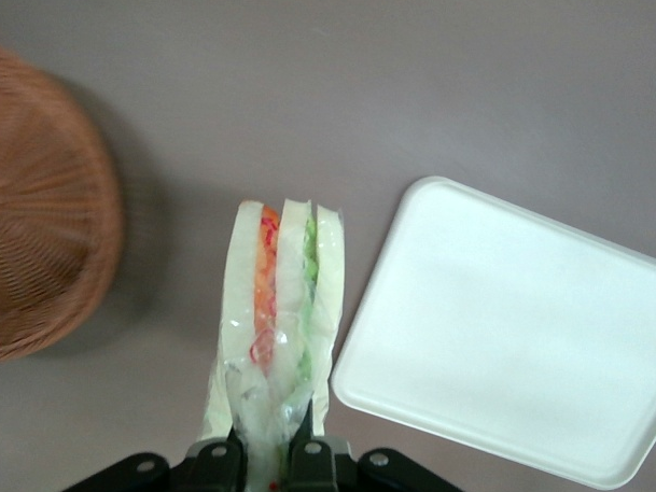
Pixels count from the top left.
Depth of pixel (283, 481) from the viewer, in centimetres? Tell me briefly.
Pixel (283, 481) is at a depth of 11.5 centimetres.
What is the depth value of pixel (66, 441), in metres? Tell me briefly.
The z-distance from the camera to pixel (66, 441) is 0.463 metres.
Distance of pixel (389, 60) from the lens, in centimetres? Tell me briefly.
In this image, the depth of pixel (389, 60) is roughly 40.6 centimetres.
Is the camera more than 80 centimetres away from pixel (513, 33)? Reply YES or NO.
NO.
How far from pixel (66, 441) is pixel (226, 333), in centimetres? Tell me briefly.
Measured point to point, pixel (226, 333) and pixel (66, 441) are 44.9 centimetres apart.
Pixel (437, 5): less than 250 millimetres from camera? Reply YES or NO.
NO.
